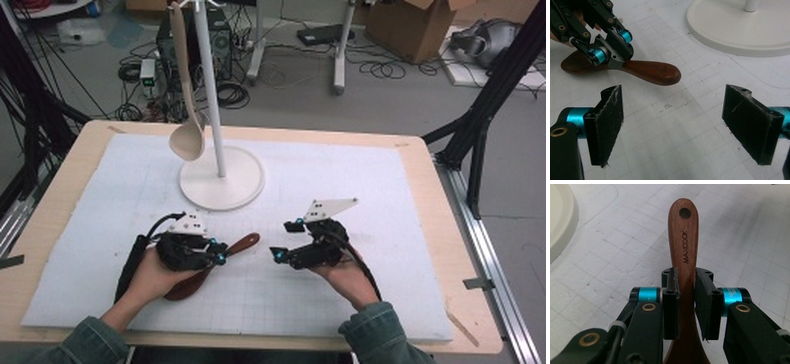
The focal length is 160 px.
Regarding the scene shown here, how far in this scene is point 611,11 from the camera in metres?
0.191

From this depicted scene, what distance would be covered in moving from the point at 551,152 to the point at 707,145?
13.9 centimetres

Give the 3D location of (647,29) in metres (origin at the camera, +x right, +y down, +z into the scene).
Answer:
(-0.042, -0.114, 0.301)

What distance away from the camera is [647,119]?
0.185m

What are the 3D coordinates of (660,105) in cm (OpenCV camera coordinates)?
(-1.2, 1.9, 19.4)

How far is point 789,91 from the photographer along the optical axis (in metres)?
0.191

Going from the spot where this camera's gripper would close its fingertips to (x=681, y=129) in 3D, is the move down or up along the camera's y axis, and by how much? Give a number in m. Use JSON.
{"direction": "down", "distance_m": 0.036}

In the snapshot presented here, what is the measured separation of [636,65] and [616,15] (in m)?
0.239

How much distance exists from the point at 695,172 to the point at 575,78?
212mm

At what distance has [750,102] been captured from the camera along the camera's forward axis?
0.082m

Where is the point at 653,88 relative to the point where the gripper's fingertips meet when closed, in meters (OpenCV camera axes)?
(-0.022, -0.009, 0.100)

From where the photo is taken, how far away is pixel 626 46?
0.184 m

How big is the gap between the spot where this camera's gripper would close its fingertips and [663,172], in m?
0.079

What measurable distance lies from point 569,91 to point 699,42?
20.9 centimetres

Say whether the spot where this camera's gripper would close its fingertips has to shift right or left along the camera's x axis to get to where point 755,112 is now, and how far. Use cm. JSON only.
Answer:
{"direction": "right", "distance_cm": 4.0}

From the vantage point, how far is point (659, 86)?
0.213 meters

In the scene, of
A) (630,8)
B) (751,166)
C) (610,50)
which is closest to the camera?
(751,166)

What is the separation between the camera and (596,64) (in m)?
0.171

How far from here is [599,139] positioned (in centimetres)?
6.7

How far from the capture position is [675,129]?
0.175 meters

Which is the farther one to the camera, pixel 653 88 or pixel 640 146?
pixel 653 88

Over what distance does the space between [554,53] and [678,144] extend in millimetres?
288

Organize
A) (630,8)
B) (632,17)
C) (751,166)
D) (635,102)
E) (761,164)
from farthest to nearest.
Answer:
(630,8)
(632,17)
(635,102)
(751,166)
(761,164)

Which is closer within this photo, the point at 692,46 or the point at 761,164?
the point at 761,164

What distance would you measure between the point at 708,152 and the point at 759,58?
14.8 centimetres

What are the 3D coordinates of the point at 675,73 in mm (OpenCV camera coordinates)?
(4, -16, 154)

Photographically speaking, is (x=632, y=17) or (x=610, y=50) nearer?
(x=610, y=50)
